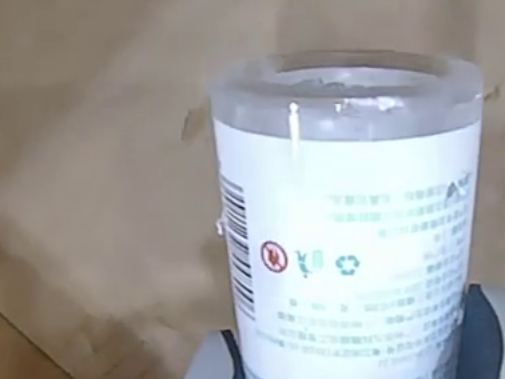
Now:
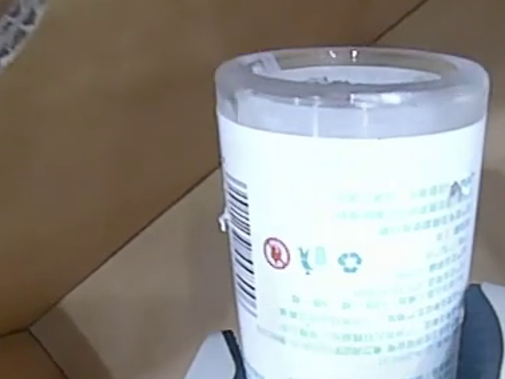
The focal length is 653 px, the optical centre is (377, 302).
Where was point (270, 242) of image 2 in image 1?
moved
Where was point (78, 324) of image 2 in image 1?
out of view
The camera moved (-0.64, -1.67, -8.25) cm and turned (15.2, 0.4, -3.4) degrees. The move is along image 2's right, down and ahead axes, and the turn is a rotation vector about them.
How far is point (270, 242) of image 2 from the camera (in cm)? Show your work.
Same point in image 1: it moved, so can't triangulate
Depth ≈ 8.9 cm
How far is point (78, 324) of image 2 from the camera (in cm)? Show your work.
Same point in image 1: out of view, so can't triangulate
Depth ≈ 23.6 cm
